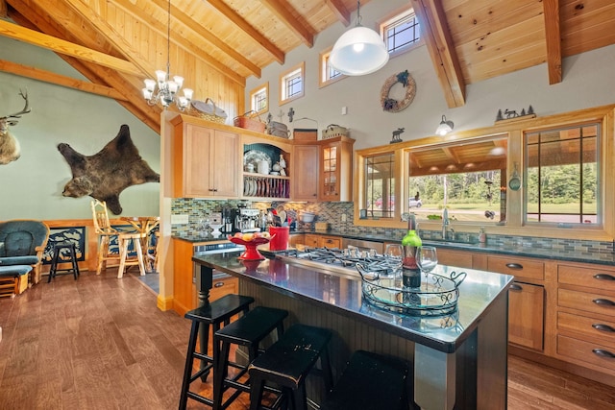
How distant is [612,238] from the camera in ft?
7.88

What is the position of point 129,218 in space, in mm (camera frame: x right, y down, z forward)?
(-3650, 275, 5727)

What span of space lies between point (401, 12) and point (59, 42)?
17.0 ft

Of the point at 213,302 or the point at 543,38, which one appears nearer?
the point at 213,302

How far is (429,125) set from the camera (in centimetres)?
345

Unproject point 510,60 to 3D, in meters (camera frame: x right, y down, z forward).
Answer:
(2.05, -1.45, 2.82)

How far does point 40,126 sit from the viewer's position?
543 centimetres

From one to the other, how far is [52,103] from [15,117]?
0.71 meters

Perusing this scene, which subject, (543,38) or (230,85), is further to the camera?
(230,85)

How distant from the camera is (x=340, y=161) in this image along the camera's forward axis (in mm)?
4121

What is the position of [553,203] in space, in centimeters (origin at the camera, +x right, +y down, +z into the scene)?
(243, -2, 277)

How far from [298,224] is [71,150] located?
5.00 metres

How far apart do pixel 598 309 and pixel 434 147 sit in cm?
215

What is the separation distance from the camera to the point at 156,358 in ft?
7.82

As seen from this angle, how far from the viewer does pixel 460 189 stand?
134 inches

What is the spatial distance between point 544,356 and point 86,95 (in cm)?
841

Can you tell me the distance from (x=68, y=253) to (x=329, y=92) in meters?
5.77

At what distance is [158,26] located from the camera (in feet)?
15.3

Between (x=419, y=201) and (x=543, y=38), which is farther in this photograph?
(x=419, y=201)

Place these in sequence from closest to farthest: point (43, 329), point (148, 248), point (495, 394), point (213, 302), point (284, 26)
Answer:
point (495, 394), point (213, 302), point (43, 329), point (284, 26), point (148, 248)

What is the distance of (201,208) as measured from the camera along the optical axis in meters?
3.82

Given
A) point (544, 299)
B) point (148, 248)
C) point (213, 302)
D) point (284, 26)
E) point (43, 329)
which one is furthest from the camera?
point (148, 248)

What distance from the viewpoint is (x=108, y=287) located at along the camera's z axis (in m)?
4.50
